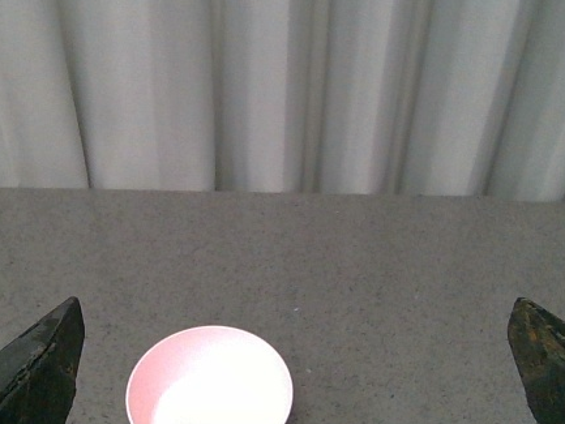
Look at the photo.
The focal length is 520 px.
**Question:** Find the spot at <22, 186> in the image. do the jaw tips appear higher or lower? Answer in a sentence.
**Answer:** The jaw tips are lower in the image.

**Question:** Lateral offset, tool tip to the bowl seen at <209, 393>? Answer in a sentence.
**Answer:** I need to move sideways to line up with the bowl seen at <209, 393>, and the move is 1.4 inches to the left.

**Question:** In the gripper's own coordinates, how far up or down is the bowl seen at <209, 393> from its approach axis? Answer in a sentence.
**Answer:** Relative to where the jaws point in the wrist view, the bowl seen at <209, 393> is 11.2 inches down.

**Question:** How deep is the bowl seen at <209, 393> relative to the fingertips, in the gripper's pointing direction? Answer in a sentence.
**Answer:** The approach depth from the fingertips to the bowl seen at <209, 393> is about 8.3 inches.

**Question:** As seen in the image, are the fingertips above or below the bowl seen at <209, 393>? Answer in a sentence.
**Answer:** In the image, the fingertips are above the bowl seen at <209, 393>.

